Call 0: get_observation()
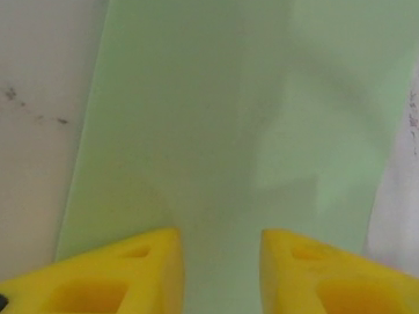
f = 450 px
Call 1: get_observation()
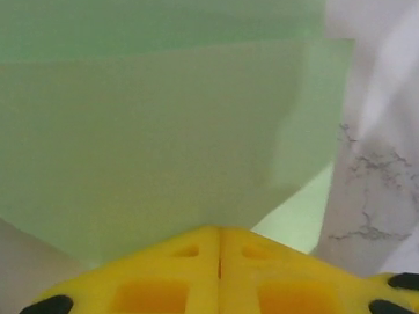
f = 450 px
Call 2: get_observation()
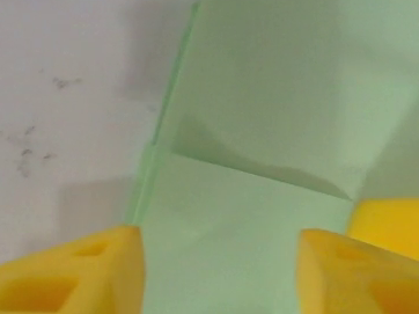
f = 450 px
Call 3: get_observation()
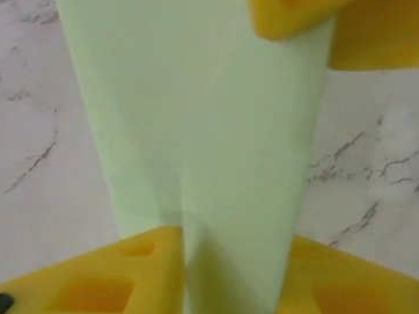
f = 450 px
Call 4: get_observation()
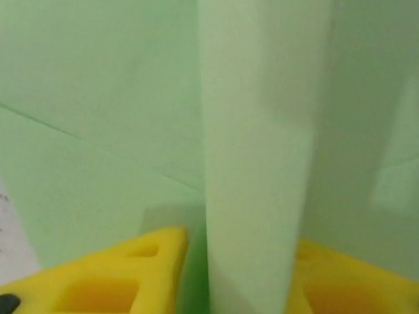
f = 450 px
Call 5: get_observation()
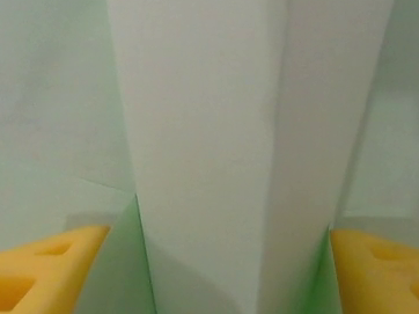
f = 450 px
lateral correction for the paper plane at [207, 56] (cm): left: 0.2
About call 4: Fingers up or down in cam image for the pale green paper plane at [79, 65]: up
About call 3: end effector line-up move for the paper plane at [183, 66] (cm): left: 0.9, up: 3.0
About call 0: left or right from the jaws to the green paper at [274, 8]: right
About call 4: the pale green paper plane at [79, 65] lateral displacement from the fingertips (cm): left: 2.8
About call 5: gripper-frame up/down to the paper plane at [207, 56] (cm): up: 4.4
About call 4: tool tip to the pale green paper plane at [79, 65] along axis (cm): 1.4
